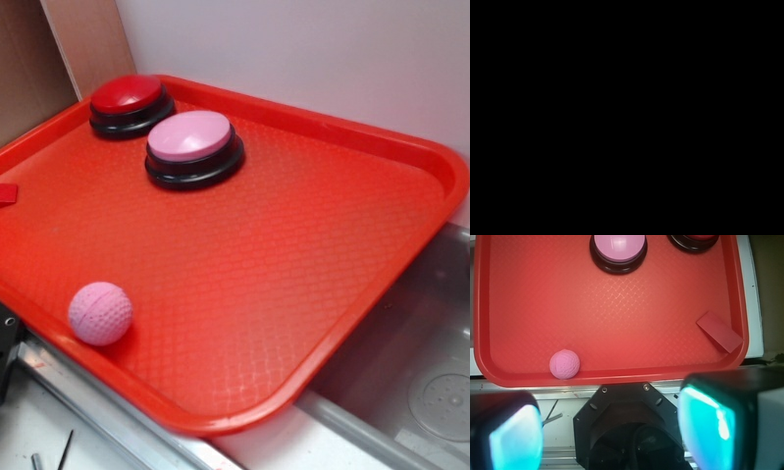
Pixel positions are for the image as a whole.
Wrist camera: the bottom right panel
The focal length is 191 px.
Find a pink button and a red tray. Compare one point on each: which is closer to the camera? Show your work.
Pink button: pixel (618, 240), depth ≈ 26.4 cm
Red tray: pixel (523, 280), depth ≈ 29.2 cm
Comparison: 26.4 < 29.2
Answer: pink button
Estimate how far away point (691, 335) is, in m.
0.293
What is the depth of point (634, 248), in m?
0.264
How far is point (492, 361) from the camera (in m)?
0.282
